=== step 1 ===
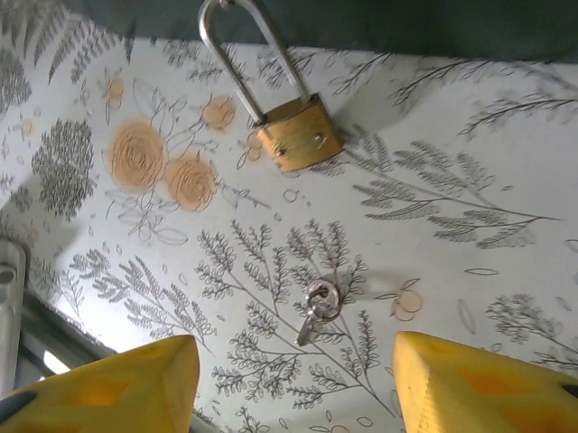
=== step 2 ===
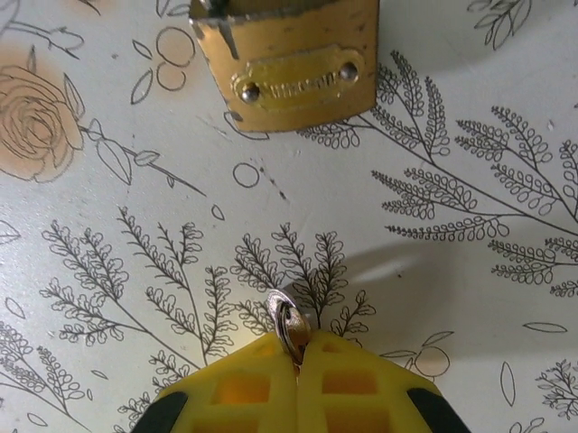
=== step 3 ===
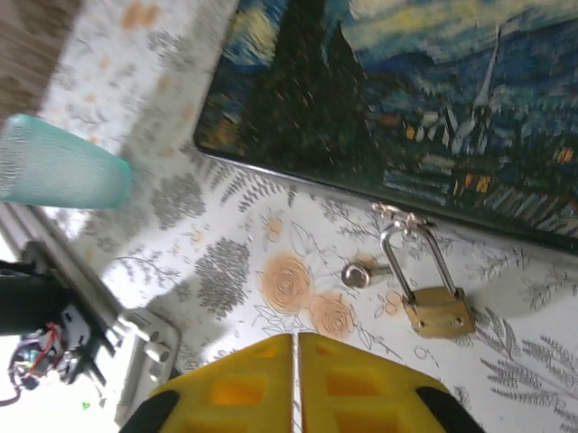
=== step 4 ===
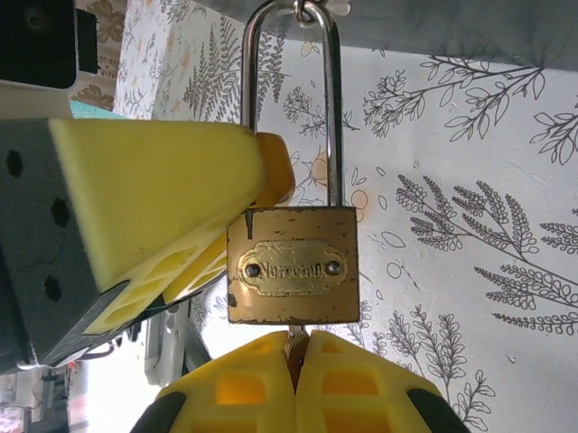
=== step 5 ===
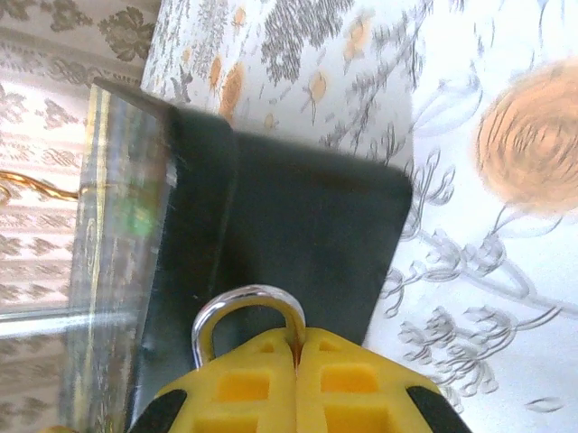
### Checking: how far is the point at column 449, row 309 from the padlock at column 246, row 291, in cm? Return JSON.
{"answer_cm": 6.8}

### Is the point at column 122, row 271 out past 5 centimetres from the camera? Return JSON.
{"answer": true}

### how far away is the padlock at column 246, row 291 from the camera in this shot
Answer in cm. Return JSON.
{"answer_cm": 8.1}

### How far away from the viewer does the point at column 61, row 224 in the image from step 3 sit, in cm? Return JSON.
{"answer_cm": 42.7}

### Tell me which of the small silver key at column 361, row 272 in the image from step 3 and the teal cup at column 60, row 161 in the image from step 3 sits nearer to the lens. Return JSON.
{"answer": "small silver key"}

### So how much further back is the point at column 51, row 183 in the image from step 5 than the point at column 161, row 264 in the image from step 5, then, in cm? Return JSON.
{"answer_cm": 47.7}

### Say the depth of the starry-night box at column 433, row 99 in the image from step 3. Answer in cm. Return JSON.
{"answer_cm": 12.8}

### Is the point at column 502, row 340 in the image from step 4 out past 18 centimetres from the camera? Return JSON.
{"answer": false}

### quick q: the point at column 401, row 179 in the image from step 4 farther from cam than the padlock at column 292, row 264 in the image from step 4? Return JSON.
{"answer": true}

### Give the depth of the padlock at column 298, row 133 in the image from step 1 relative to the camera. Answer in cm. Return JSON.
{"answer_cm": 13.9}

